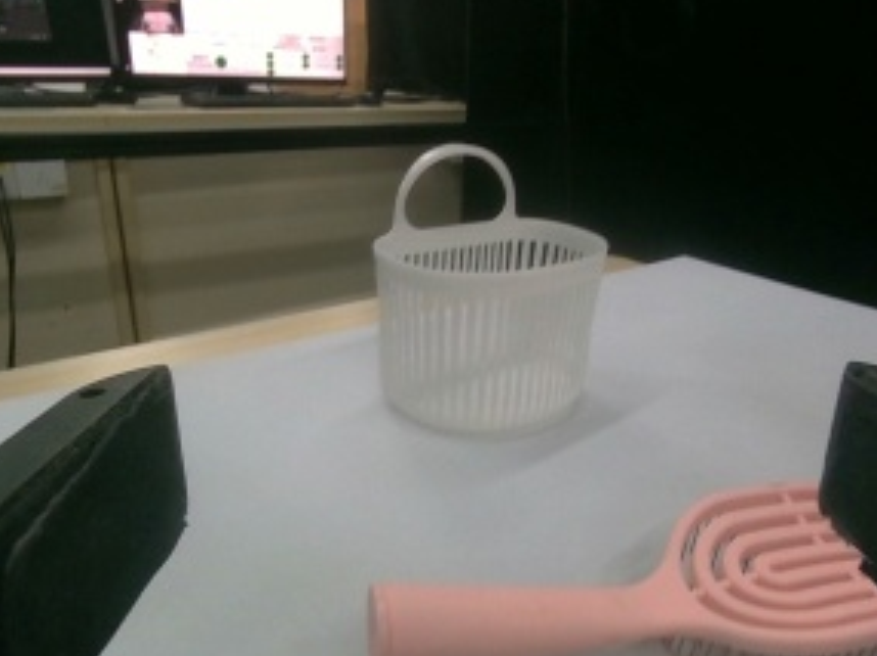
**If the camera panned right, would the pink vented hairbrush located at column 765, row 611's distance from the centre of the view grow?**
no

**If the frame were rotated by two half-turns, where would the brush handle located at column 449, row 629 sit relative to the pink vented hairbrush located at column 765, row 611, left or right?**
left

